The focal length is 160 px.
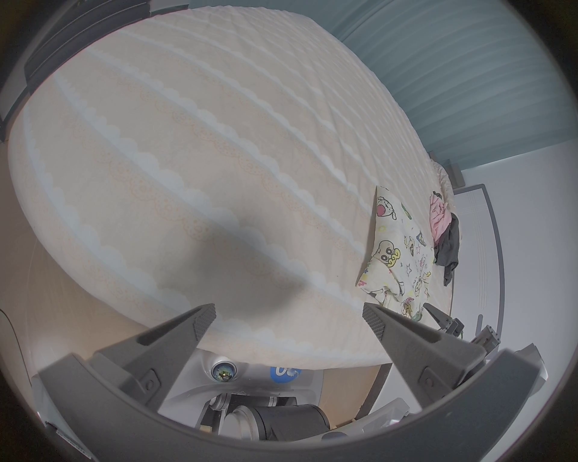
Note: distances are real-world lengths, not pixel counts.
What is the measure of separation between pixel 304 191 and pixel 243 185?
2.86 inches

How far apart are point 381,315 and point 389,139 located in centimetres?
54.8

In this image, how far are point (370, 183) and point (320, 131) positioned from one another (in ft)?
0.446

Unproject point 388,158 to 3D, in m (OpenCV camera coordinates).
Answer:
(0.271, -0.198, 0.355)

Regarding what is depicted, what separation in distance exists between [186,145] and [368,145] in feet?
1.149

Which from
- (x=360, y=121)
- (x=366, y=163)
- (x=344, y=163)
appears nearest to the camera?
(x=344, y=163)

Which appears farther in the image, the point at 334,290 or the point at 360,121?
the point at 360,121

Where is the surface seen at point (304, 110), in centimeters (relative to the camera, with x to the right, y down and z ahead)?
(2.6, -19.2, 20.9)

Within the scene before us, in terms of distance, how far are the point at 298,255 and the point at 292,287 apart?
0.110 ft

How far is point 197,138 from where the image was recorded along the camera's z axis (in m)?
0.122

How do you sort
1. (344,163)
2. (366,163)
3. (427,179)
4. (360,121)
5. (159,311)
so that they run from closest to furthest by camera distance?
1. (159,311)
2. (344,163)
3. (366,163)
4. (360,121)
5. (427,179)

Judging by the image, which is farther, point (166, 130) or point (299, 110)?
point (299, 110)

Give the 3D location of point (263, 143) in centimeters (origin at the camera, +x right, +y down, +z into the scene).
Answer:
(-2.8, -10.0, 16.1)

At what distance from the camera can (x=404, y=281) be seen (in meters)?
0.203

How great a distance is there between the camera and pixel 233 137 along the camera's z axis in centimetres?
14.3

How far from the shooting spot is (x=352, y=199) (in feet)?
0.754

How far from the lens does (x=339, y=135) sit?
0.803ft

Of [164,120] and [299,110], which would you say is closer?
[164,120]

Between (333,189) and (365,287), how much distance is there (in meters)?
0.148

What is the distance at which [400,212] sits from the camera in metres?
0.239

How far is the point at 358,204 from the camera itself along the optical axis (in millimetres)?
237

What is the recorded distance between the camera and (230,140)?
14.0cm

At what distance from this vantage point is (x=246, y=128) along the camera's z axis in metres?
0.153
